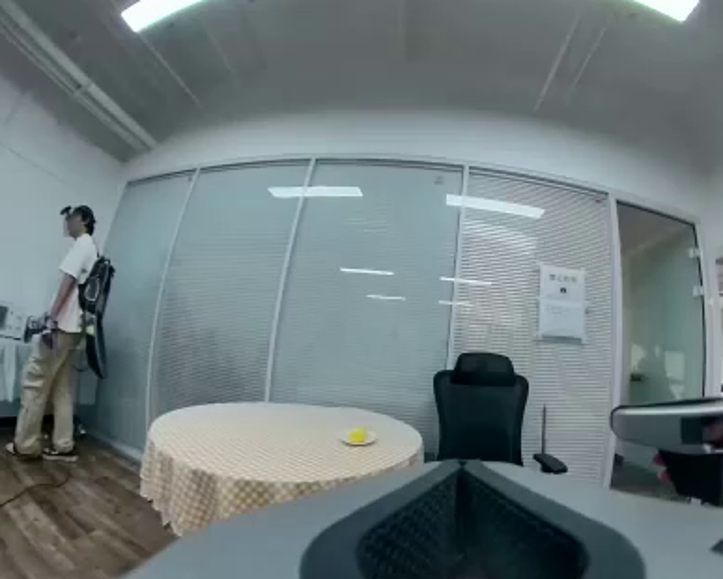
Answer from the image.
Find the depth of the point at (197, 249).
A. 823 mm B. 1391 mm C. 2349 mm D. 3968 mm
C
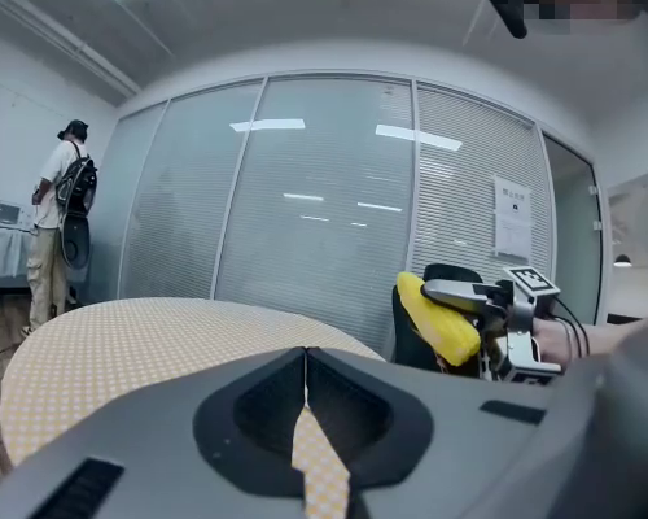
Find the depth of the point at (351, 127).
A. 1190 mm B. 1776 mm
A
